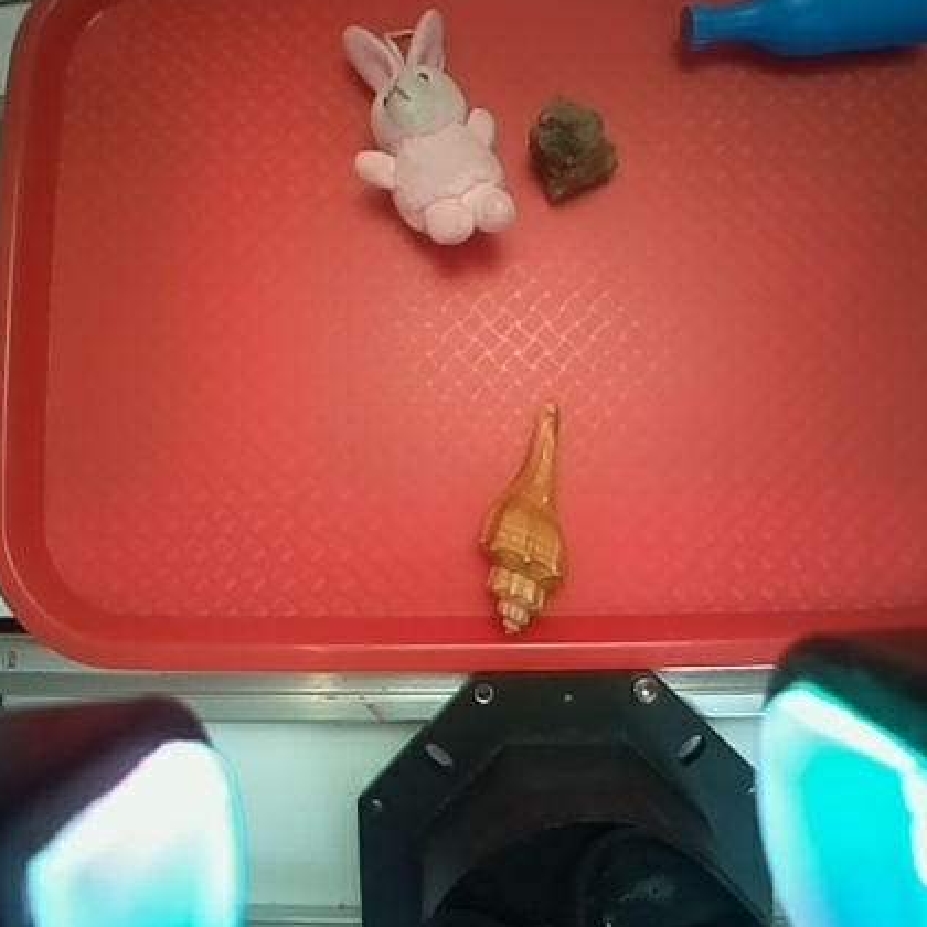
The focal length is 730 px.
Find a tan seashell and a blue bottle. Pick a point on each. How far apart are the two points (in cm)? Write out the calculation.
Tan seashell: pixel (521, 526), depth: about 26.3 cm
Blue bottle: pixel (824, 9), depth: about 27.6 cm
Difference in the image plane: about 23.8 cm
Depth difference = 27.6 - 26.3 = 1.3 cm
Distance = sqrt(difference in the image plane^2 + depth difference^2) = sqrt(23.8^2 + 1.3^2) = 23.8 cm
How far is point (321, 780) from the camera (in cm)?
28.5
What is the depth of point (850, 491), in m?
0.292
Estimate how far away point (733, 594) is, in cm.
28.9
